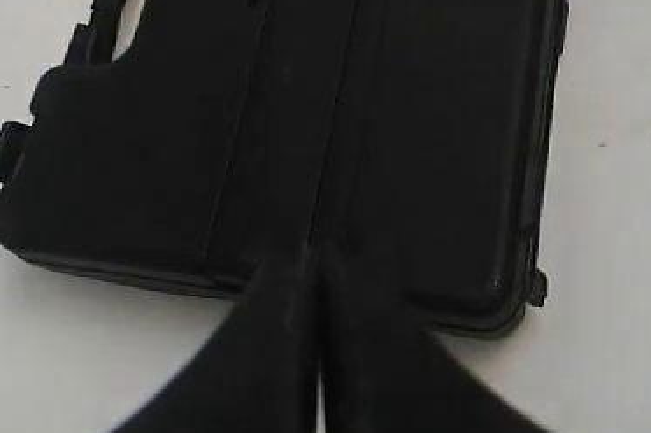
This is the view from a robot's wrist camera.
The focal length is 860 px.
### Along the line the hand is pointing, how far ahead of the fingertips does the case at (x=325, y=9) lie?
Depth-wise, along the approach, the case at (x=325, y=9) lies in front of the fingers by 24.6 cm.

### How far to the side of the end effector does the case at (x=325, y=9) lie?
I need to move sideways to line up with the case at (x=325, y=9), and the move is 1.0 cm right.

